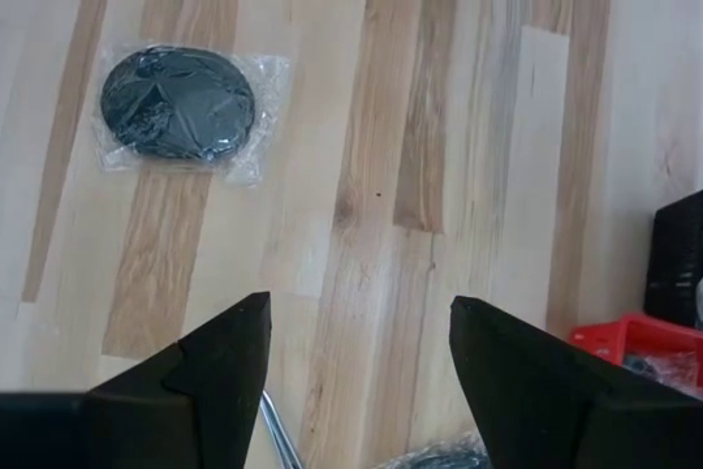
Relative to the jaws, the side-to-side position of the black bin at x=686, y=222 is 26 cm right.
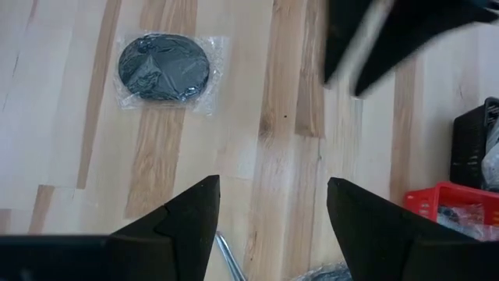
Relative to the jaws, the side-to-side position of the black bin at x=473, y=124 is 26 cm right.
